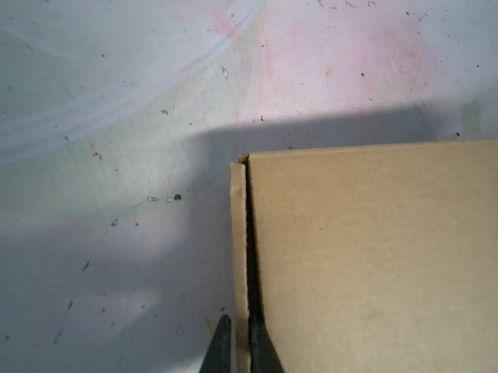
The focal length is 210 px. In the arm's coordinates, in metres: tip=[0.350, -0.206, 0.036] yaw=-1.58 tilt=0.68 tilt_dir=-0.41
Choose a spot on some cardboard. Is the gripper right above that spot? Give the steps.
Cardboard: at (401, 243)
Going straight down, the gripper lands at: (236, 324)
Error right in the picture ≈ 0.071 m
Error up in the picture ≈ 0.033 m
Picture right, in the arm's axes = (cos(yaw), sin(yaw)) = (cos(-1.58), sin(-1.58)) = (-0.009, -1.000)
Picture up, in the arm's axes = (-sin(yaw), cos(yaw)) = (1.000, -0.009)
Move = error right × picture right + error up × picture up = 0.071 × (-0.009, -1.000) + 0.033 × (1.000, -0.009) = (0.032, -0.071) m
Goal = tip + move = (0.350, -0.206) + (0.032, -0.071) = (0.382, -0.277) m
Length of the move = √(0.032² + (-0.071)²) = 0.078 m
Lined up (within 0.02 m)? 0.078 ≥ 0.02, so no
